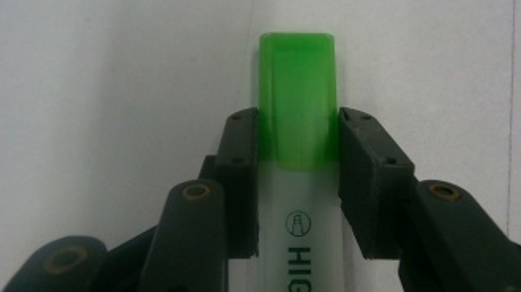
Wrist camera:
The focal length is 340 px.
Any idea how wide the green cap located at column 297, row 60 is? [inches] roughly 0.8 inches
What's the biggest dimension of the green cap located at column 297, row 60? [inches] roughly 1.4 inches
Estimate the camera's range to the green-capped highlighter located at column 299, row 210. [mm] roughly 80 millimetres
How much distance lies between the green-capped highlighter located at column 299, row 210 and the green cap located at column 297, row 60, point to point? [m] roughly 0.037 metres
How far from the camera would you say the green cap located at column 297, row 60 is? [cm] roughly 8.8 centimetres
